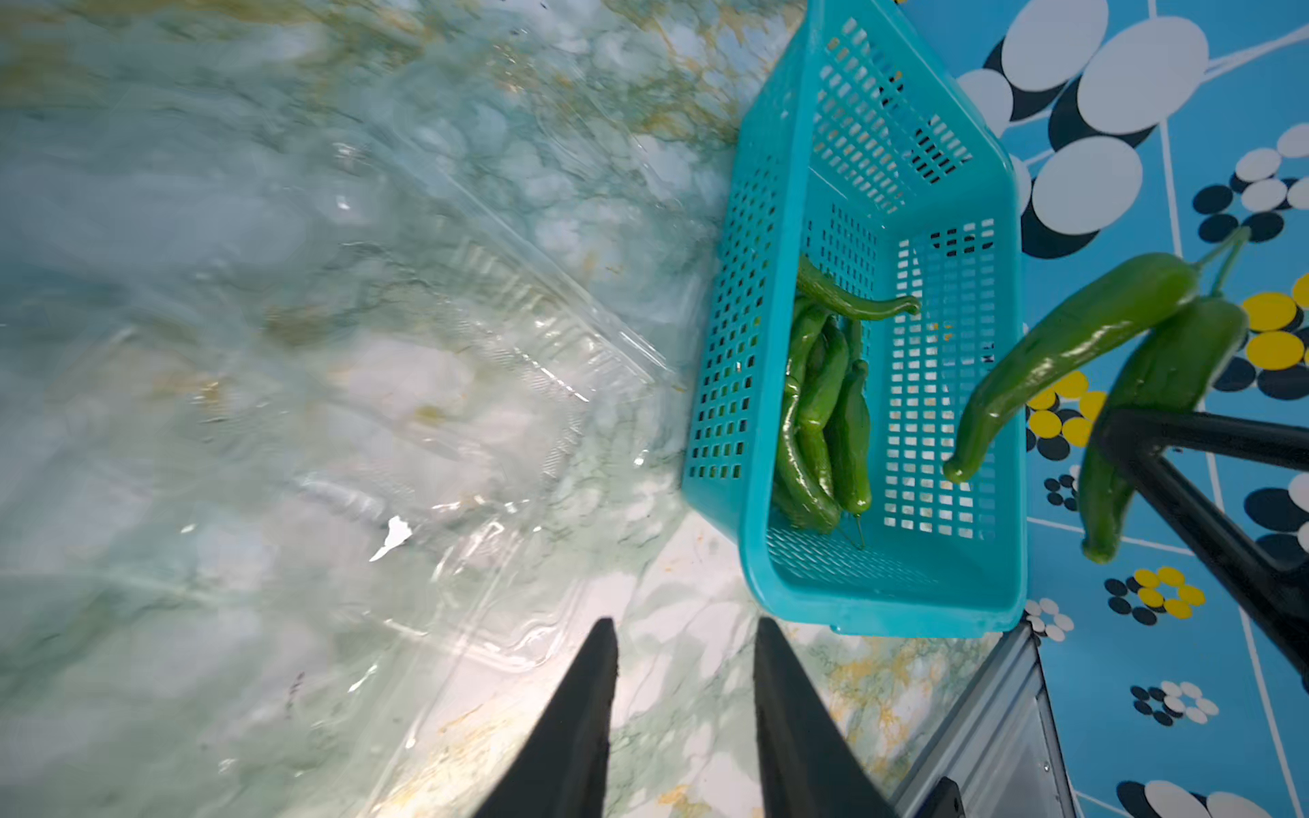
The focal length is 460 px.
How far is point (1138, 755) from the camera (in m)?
0.471
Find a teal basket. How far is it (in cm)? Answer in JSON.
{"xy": [870, 174], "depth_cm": 40.3}
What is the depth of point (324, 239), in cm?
19.6
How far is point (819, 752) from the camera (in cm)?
6.3
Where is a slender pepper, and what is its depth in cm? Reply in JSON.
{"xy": [1142, 291], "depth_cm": 15.5}
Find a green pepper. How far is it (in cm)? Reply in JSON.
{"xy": [847, 430], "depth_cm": 30.3}
